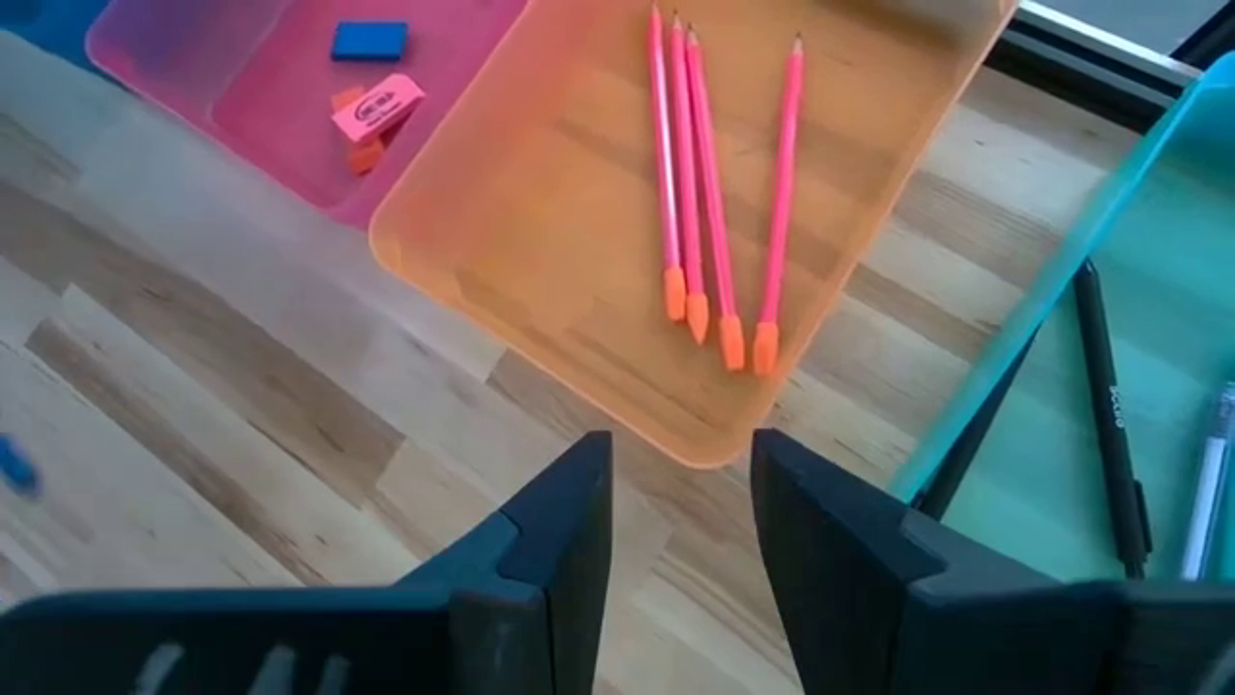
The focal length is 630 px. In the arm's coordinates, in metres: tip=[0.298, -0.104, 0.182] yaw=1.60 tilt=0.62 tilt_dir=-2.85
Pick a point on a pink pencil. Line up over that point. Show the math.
Pink pencil: pixel (765, 350)
Spot straight below the gripper: (724, 483)
Gap right in the image ~ 0.021 m
Gap up in the image ~ 0.061 m
Image right, in the arm's axes = (cos(yaw), sin(yaw)) = (cos(1.60), sin(1.60)) = (-0.029, 1.000)
Image up, in the arm's axes = (-sin(yaw), cos(yaw)) = (-1.000, -0.029)
Move = gap right * image right + gap up * image up = 0.021 * (-0.029, 1.000) + 0.061 * (-1.000, -0.029) = (-0.062, 0.019) m
New position = tip + move = (0.298, -0.104) + (-0.062, 0.019) = (0.236, -0.085) m
Length of the move = sqrt((-0.062)**2 + 0.019**2) = 0.065 m
Lined up before moving (within 0.02 m)? 0.065 >= 0.02, so no
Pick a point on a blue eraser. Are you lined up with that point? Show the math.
Blue eraser: pixel (367, 39)
Spot straight below the gripper: (724, 483)
Gap right in the image ~ -0.199 m
Gap up in the image ~ 0.253 m
Image right, in the arm's axes = (cos(yaw), sin(yaw)) = (cos(1.60), sin(1.60)) = (-0.029, 1.000)
Image up, in the arm's axes = (-sin(yaw), cos(yaw)) = (-1.000, -0.029)
Move = gap right * image right + gap up * image up = -0.199 * (-0.029, 1.000) + 0.253 * (-1.000, -0.029) = (-0.247, -0.206) m
New position = tip + move = (0.298, -0.104) + (-0.247, -0.206) = (0.051, -0.310) m
Length of the move = sqrt((-0.247)**2 + (-0.206)**2) = 0.322 m
Lined up (within 0.02 m)? 0.322 >= 0.02, so no
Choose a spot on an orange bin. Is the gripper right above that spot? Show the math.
Orange bin: pixel (516, 221)
Spot straight below the gripper: (724, 483)
Gap right in the image ~ -0.107 m
Gap up in the image ~ 0.137 m
Image right, in the arm's axes = (cos(yaw), sin(yaw)) = (cos(1.60), sin(1.60)) = (-0.029, 1.000)
Image up, in the arm's axes = (-sin(yaw), cos(yaw)) = (-1.000, -0.029)
Move = gap right * image right + gap up * image up = -0.107 * (-0.029, 1.000) + 0.137 * (-1.000, -0.029) = (-0.134, -0.111) m
New position = tip + move = (0.298, -0.104) + (-0.134, -0.111) = (0.164, -0.215) m
Length of the move = sqrt((-0.134)**2 + (-0.111)**2) = 0.174 m
Lined up (within 0.02 m)? 0.174 >= 0.02, so no
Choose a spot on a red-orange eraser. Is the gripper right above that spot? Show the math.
Red-orange eraser: pixel (730, 325)
Spot straight below the gripper: (724, 483)
Gap right in the image ~ 0.005 m
Gap up in the image ~ 0.074 m
Image right, in the arm's axes = (cos(yaw), sin(yaw)) = (cos(1.60), sin(1.60)) = (-0.029, 1.000)
Image up, in the arm's axes = (-sin(yaw), cos(yaw)) = (-1.000, -0.029)
Move = gap right * image right + gap up * image up = 0.005 * (-0.029, 1.000) + 0.074 * (-1.000, -0.029) = (-0.074, 0.003) m
New position = tip + move = (0.298, -0.104) + (-0.074, 0.003) = (0.224, -0.101) m
Length of the move = sqrt((-0.074)**2 + 0.003**2) = 0.074 m
Lined up (within 0.02 m)? 0.074 >= 0.02, so no
